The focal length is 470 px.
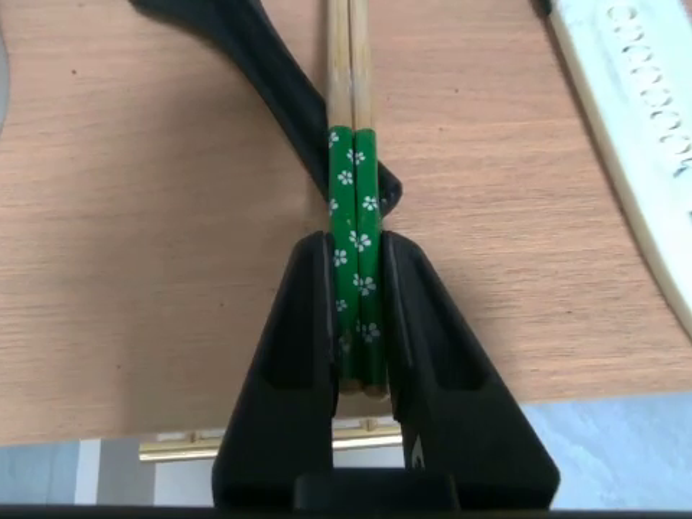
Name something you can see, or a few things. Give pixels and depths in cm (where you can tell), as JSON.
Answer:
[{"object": "chopsticks", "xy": [352, 159], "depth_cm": 14.6}, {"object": "white knife", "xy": [669, 159]}]

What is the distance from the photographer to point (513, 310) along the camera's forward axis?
162 millimetres

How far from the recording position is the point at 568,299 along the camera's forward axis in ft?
0.533

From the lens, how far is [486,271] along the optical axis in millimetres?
166

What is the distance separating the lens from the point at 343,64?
0.159m

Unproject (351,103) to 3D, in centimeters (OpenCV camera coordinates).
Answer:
(0.2, -5.2, 15.7)

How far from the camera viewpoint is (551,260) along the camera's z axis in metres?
0.166

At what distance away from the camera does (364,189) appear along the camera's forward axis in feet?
0.459

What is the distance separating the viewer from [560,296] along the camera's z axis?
16.3 cm

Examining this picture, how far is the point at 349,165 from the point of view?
14.4 cm
